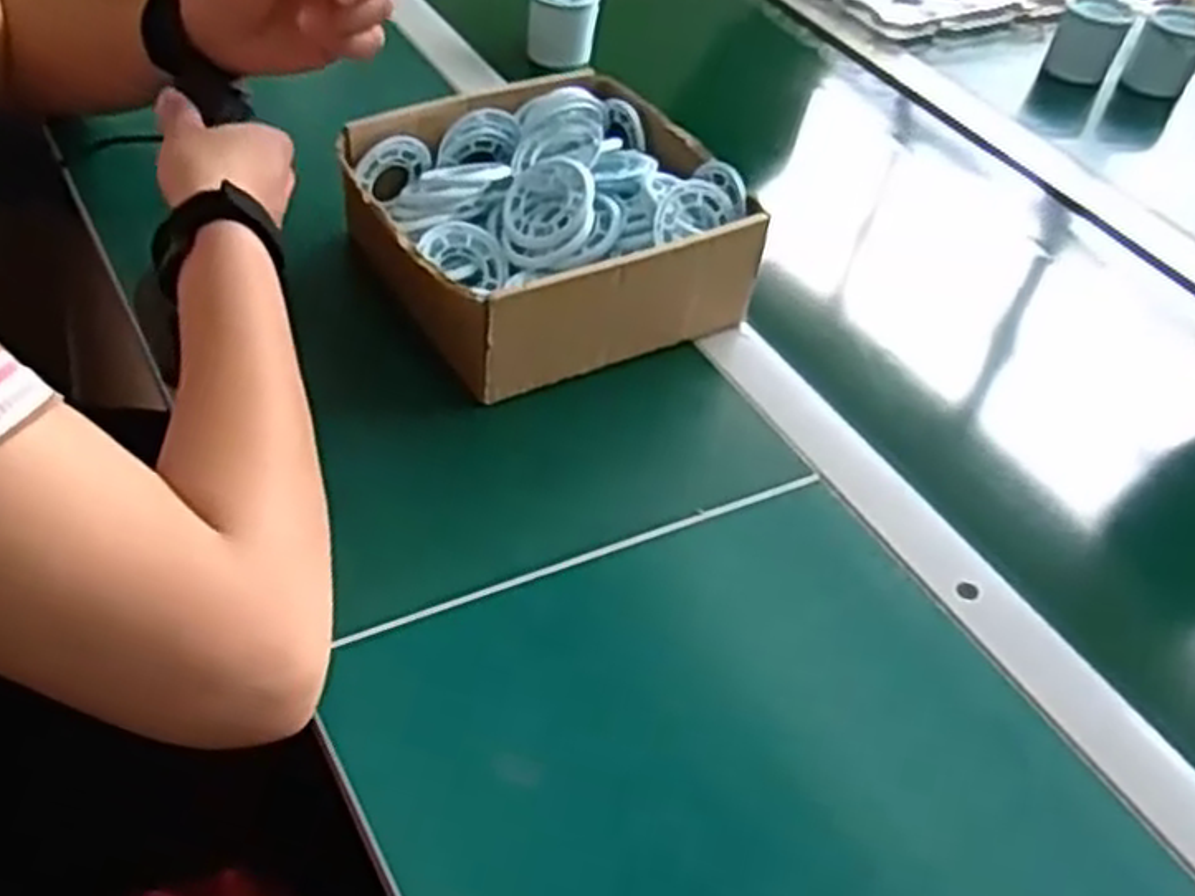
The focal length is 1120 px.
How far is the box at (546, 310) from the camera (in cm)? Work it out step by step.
Edge pixels: (401, 311), (760, 205)
Real span ≈ 22.2 cm
Apparent span = sqrt((760 - 401)^2 + (311 - 205)^2) = 374 px
Distance from the camera = focal length * real span / apparent span = 1120 * 22.2 / 374 = 66.5 cm
